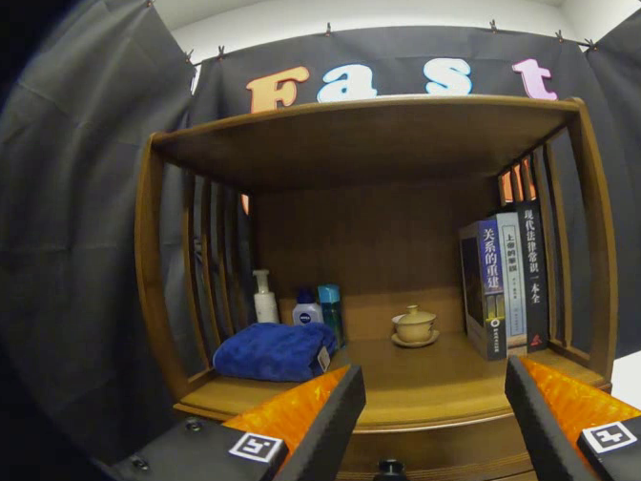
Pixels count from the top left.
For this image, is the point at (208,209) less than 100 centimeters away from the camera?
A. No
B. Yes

B

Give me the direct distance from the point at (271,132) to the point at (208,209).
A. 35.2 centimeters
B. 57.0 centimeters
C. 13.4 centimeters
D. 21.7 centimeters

D

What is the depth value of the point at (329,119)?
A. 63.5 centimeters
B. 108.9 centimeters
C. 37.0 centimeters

C

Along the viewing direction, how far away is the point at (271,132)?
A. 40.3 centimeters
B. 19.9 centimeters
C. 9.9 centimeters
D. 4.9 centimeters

A

